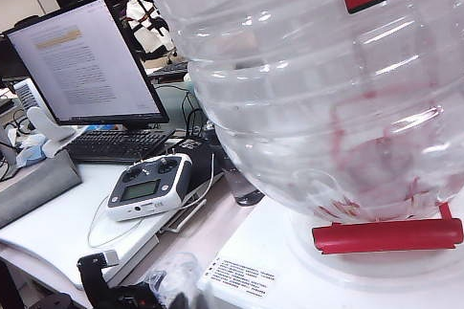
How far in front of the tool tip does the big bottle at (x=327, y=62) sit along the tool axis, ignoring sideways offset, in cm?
The forward distance from the fingertips along the gripper's axis to the big bottle at (x=327, y=62) is 17.1 cm.
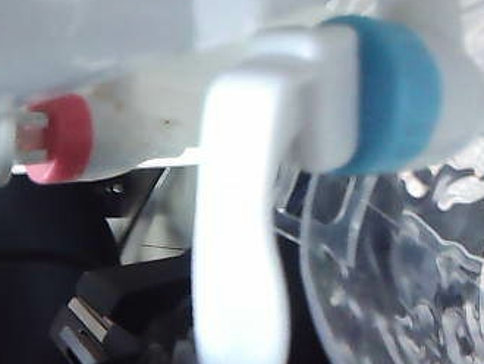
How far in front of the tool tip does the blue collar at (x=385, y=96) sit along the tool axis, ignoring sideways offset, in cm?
The forward distance from the fingertips along the gripper's axis to the blue collar at (x=385, y=96) is 1.9 cm.
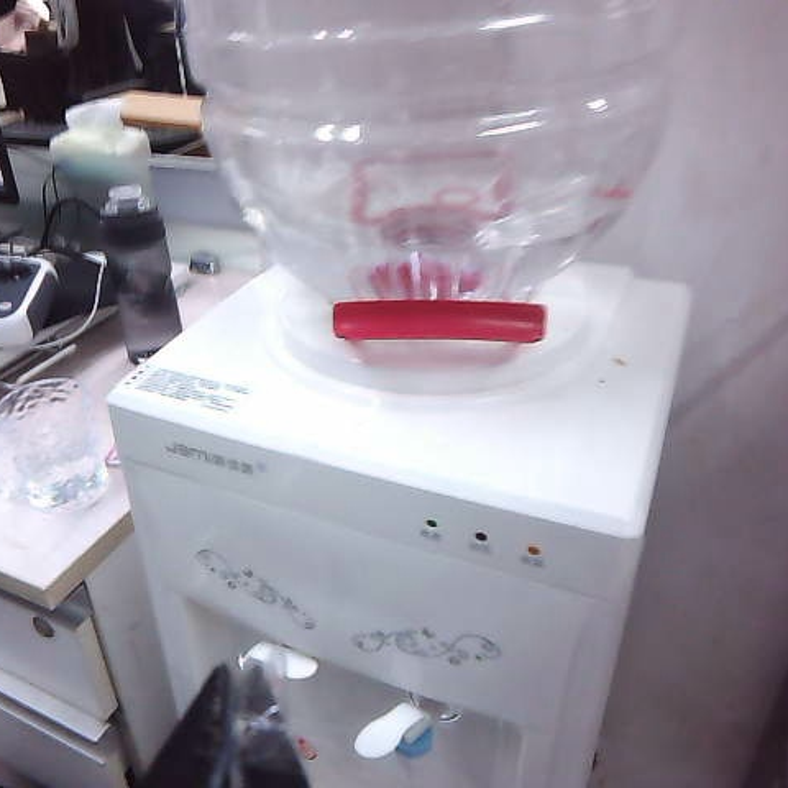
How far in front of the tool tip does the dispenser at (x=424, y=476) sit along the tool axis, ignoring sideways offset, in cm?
The forward distance from the fingertips along the gripper's axis to the dispenser at (x=424, y=476) is 22.3 cm.
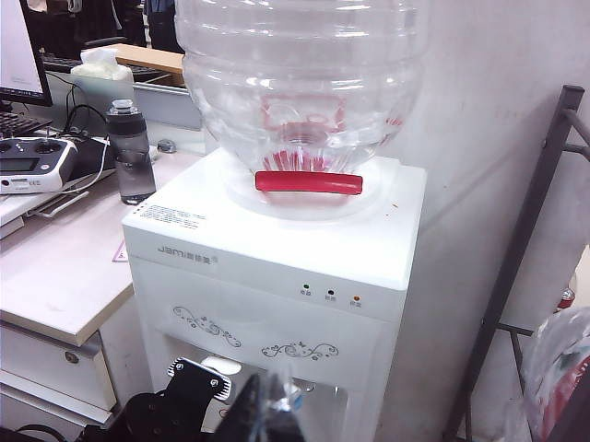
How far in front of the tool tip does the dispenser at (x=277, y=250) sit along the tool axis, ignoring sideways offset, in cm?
The forward distance from the fingertips along the gripper's axis to the dispenser at (x=277, y=250) is 26.4 cm.
